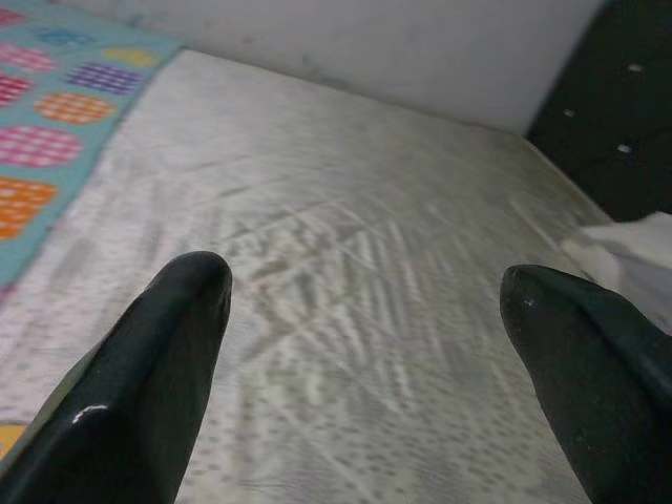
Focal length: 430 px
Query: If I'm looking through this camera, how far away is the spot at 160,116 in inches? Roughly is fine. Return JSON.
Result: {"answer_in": 35}
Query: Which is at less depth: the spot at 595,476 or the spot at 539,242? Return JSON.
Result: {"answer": "spot at 595,476"}
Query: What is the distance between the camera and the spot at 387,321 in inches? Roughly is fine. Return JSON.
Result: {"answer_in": 24}
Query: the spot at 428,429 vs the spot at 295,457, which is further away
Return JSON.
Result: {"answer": "spot at 428,429"}
